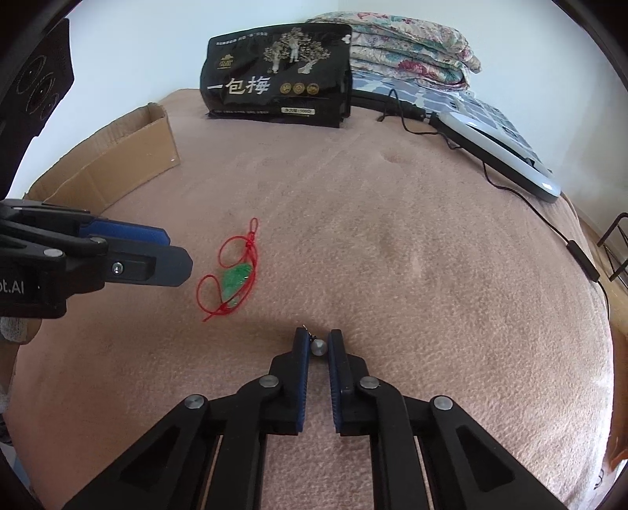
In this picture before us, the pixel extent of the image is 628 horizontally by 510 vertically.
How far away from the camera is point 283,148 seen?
9.35 inches

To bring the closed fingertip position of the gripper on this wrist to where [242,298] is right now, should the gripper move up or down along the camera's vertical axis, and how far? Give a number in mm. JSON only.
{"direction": "up", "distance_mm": 21}

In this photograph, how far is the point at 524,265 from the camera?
15.5 cm

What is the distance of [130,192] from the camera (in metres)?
0.20

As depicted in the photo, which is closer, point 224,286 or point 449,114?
point 224,286

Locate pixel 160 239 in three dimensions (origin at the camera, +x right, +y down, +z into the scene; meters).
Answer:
(-0.090, -0.019, 0.119)

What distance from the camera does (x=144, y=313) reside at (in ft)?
0.40

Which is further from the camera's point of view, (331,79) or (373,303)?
(331,79)

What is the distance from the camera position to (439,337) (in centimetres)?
12.1

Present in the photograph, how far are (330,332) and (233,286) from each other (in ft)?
0.21

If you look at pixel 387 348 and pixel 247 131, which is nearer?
pixel 387 348

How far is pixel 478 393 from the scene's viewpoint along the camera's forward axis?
10.1 cm

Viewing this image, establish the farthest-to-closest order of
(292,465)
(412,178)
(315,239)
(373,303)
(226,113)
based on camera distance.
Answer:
1. (226,113)
2. (412,178)
3. (315,239)
4. (373,303)
5. (292,465)

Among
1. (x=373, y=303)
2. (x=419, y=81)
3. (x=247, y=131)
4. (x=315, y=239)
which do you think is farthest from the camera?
(x=419, y=81)

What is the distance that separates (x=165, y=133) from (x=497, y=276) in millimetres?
333

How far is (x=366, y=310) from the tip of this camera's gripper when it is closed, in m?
0.03

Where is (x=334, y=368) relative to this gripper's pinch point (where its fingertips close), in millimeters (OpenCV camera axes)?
(6, 1, -39)

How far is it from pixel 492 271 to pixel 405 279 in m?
0.08

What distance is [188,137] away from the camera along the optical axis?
0.27m

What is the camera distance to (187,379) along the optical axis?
10.4cm

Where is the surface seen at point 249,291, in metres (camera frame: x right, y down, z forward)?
(-0.038, 0.011, 0.135)

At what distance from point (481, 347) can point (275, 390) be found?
12.2 cm

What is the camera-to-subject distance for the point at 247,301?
132 millimetres

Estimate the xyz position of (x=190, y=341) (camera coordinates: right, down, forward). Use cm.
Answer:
(-6.9, 3.8, 11.6)

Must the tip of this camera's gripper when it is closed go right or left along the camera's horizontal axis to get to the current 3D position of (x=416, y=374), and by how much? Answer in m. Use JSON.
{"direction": "right", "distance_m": 0.051}

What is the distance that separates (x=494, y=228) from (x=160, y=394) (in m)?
0.28

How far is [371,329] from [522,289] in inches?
5.41
